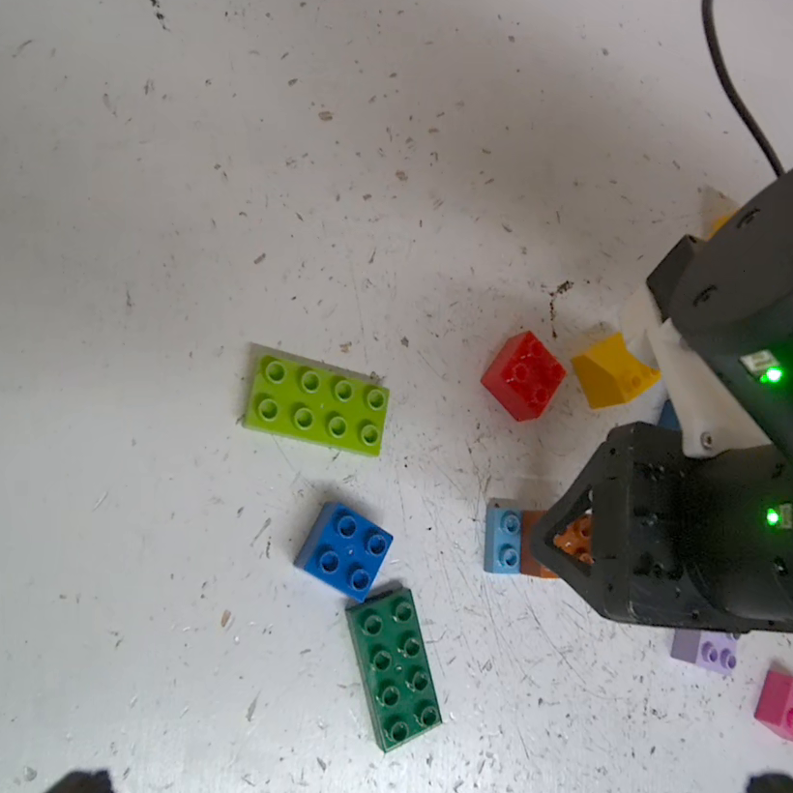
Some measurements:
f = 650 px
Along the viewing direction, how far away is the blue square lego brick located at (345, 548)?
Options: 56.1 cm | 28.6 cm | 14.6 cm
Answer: 28.6 cm
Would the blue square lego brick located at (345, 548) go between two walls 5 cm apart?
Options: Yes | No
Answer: Yes
